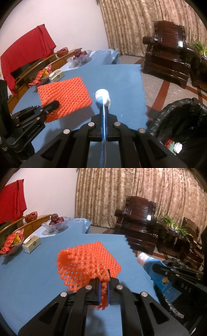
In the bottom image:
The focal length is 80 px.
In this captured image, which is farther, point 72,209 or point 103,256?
point 72,209

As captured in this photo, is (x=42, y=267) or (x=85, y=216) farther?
(x=85, y=216)

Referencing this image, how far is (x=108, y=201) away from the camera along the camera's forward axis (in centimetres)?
182.9

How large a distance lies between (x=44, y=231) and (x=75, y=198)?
6.806ft

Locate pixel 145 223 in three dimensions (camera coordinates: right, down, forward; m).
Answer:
(0.924, -0.635, 1.505)

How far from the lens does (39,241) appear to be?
0.39 m

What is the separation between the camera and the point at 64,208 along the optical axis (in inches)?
70.69

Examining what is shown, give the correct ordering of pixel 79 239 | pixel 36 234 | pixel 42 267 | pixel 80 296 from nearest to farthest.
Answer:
pixel 80 296 → pixel 42 267 → pixel 79 239 → pixel 36 234

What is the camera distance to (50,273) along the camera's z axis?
0.818 feet

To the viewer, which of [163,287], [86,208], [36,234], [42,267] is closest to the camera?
[163,287]

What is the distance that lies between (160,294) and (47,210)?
83.25 inches

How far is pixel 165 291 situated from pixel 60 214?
2.32m

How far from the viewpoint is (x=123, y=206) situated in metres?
1.73

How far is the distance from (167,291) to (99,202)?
230.9 cm

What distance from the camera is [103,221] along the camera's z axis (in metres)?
2.17

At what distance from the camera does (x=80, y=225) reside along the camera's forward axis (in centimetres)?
73.1

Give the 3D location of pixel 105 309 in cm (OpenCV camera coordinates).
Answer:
(0.5, 15.2, 17.1)

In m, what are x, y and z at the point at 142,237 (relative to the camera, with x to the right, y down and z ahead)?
(0.638, -0.243, 1.202)

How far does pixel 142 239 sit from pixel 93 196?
174.9 cm

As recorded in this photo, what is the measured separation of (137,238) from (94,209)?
1.50m

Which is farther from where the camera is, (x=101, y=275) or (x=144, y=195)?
(x=144, y=195)

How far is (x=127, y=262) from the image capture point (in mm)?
335

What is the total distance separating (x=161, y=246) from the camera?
1.31 metres
